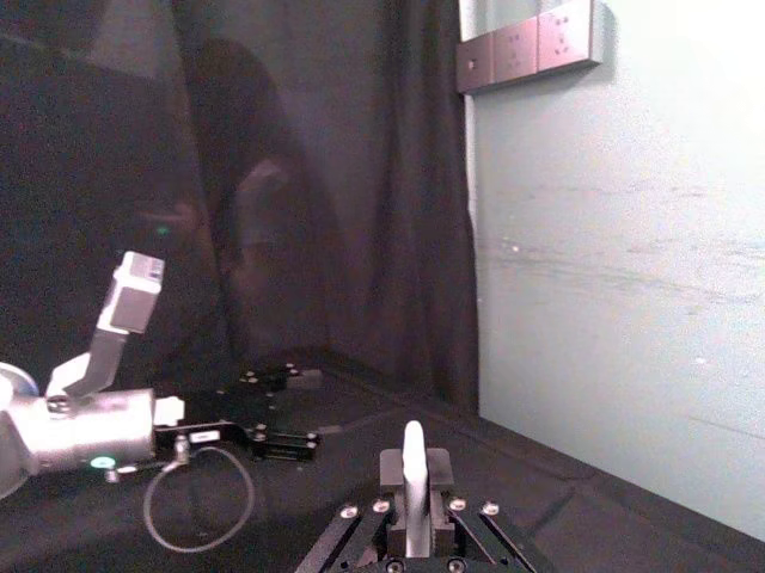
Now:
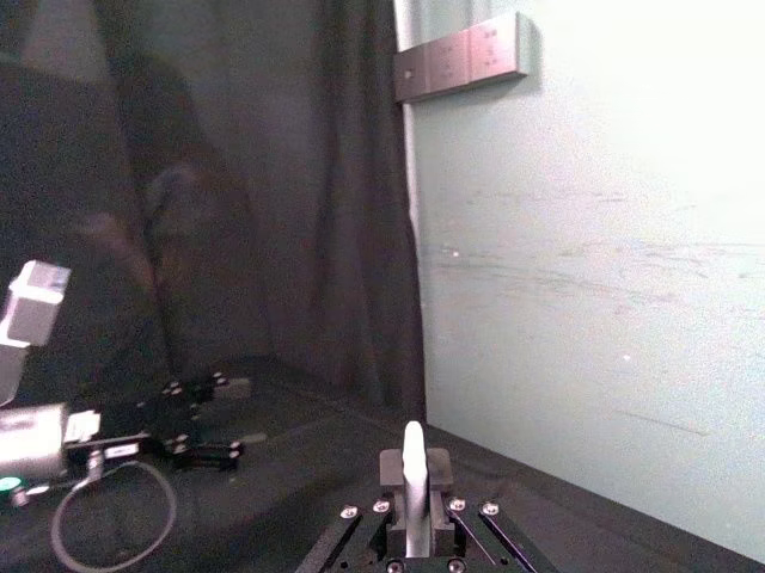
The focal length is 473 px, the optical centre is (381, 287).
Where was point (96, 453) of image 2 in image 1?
[182, 437]
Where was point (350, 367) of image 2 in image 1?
[404, 360]
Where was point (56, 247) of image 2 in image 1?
[129, 235]
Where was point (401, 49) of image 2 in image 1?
[464, 39]
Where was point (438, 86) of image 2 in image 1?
[503, 76]
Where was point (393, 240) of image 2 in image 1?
[451, 234]
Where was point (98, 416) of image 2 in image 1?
[183, 401]
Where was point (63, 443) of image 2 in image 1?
[153, 427]
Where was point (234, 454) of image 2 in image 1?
[312, 445]
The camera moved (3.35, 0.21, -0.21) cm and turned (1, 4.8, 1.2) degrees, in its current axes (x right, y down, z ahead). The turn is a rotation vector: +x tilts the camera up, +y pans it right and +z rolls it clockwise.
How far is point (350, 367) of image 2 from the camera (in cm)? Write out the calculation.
In image 1: (404, 360)
Lens distortion: small
Without the rotation = (404, 360) rotated by (-1, -4.8, -1.2) degrees = (366, 368)
Disparity in x = 366 - 350 = 16 px
Pixels from centre = 366 - 381 = -15 px
Depth = (focal length * move right - pixels from centre * move ahead) / disparity = (473 * 3.35 - (-15) * (-0.21)) / 16 = (1584.55 - 3.15) / 16 = 1581.4 / 16 = 98.8 cm
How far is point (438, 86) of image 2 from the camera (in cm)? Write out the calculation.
In image 1: (503, 76)
Lens distortion: small
Without the rotation = (503, 76) rotated by (-1, -4.8, -1.2) degrees = (457, 87)
Disparity in x = 457 - 438 = 19 px
Pixels from centre = 457 - 381 = 76 px
Depth = (focal length * move right - pixels from centre * move ahead) / disparity = (473 * 3.35 - 76 * (-0.21)) / 19 = (1584.55 - (-15.96)) / 19 = 1600.51 / 19 = 84.2 cm
